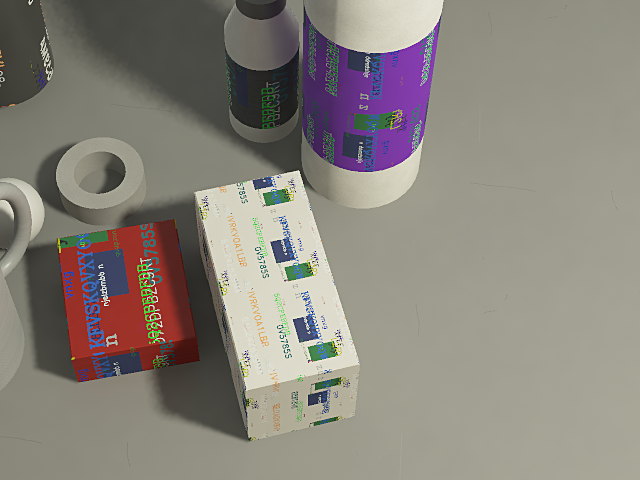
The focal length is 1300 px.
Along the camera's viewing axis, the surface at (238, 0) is 748 millimetres out.
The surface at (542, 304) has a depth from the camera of 781 millimetres.
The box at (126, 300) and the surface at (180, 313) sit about 32 millimetres from each other.
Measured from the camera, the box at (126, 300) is 742 millimetres away.
